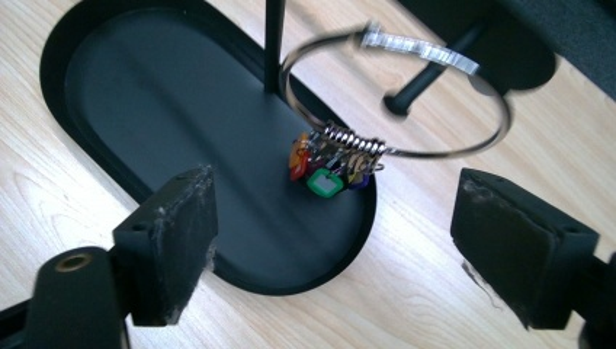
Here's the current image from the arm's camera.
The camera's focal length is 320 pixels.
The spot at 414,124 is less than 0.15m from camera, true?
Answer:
no
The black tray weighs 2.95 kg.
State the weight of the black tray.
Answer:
The black tray weighs 2.95 kg.
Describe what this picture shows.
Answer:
A gripper's two dark fingers are over a light wooden surface, with a black oval tray, a metal hoop and a cluster of small colorful pieces hanging from the hoop between them.
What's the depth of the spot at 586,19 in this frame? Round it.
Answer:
1.16m
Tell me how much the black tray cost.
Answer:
I can't tell the tray's price from the photo.
